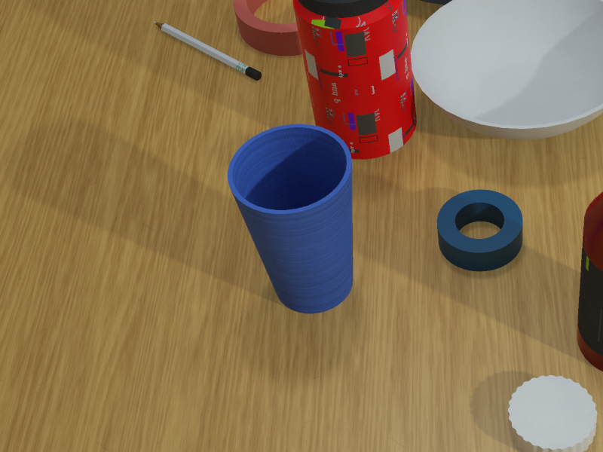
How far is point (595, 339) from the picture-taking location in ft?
2.155

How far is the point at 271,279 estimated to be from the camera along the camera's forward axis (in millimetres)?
724

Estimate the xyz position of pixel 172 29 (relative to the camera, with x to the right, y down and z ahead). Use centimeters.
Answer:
(-10.7, -16.4, 94.4)

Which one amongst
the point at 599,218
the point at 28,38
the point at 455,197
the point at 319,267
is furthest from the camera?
the point at 28,38

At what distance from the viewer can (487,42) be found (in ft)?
2.841

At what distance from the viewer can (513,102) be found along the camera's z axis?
32.75 inches

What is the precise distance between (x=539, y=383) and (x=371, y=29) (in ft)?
0.812

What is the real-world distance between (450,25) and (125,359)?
0.352m

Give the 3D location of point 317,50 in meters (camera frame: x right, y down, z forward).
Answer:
(0.011, -0.116, 0.748)

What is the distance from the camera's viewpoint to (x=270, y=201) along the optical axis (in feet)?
2.370

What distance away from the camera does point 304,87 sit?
883 millimetres

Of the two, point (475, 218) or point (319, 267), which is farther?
point (475, 218)

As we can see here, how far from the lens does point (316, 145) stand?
2.287 ft

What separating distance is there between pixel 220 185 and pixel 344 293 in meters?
0.146

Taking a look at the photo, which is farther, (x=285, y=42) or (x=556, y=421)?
(x=285, y=42)

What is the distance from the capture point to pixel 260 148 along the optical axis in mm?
696

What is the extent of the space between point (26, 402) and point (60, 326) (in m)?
0.060
